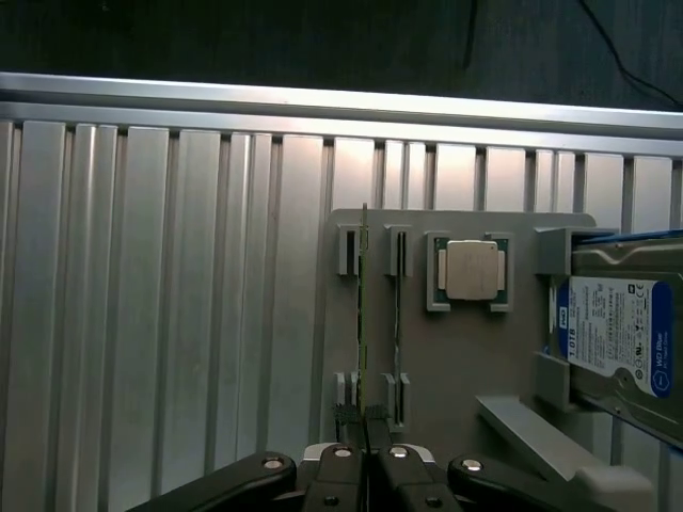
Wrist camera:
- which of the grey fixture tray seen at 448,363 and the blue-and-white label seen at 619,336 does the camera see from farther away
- The grey fixture tray.
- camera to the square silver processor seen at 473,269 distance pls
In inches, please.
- 12.0 in.
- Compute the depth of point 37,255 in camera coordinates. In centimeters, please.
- 31.8 cm.
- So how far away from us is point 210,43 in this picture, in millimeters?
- 1174 mm.
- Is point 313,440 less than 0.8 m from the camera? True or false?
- True.
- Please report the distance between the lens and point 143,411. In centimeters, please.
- 31.8 cm.
